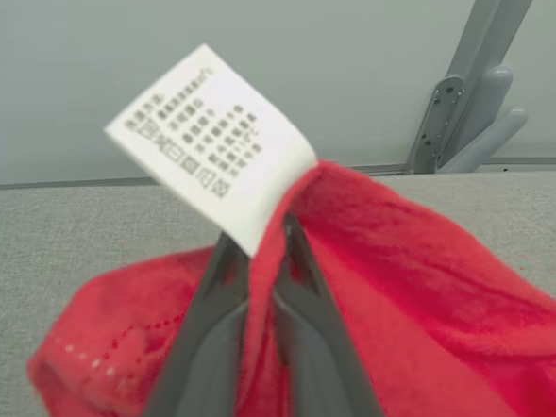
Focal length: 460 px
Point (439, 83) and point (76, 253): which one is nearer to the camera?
point (76, 253)
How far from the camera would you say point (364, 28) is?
about 19.2 inches
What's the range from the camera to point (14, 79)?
about 19.4 inches
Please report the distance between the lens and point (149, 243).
about 9.8 inches
